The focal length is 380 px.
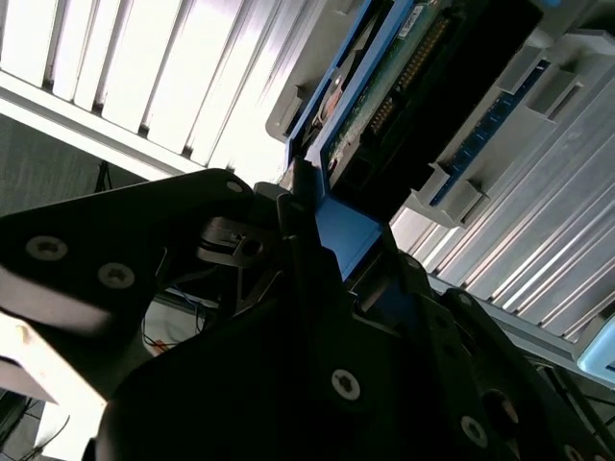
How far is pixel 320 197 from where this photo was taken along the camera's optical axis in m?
0.129

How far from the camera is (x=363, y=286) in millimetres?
132

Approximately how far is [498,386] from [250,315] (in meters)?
0.068

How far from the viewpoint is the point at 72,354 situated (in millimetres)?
63

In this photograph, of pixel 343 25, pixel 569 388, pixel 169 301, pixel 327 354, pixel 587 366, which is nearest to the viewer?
pixel 327 354

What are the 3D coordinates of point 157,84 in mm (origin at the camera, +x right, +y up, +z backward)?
(-121, 117, -307)

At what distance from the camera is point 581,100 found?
316 mm

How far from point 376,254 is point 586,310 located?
1.423 ft

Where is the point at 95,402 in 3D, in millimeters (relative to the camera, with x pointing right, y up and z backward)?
(-34, -28, -61)

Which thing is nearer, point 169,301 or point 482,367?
point 482,367

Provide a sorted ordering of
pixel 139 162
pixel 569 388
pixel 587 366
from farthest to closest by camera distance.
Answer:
pixel 569 388 > pixel 587 366 > pixel 139 162

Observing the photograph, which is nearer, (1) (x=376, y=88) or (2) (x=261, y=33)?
(1) (x=376, y=88)

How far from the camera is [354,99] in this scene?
0.151 meters

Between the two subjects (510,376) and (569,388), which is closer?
(510,376)

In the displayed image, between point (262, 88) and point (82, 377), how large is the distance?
284 mm

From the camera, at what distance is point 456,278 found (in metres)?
0.408

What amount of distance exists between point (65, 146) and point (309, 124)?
117.8 cm

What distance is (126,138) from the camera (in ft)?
1.081

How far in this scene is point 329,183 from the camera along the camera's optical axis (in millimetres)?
134

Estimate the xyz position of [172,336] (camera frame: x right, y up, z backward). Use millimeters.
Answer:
(-490, -397, -1386)

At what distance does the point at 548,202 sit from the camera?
364 millimetres

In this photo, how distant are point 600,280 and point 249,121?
0.410 meters

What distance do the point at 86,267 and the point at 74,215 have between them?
1.5 cm
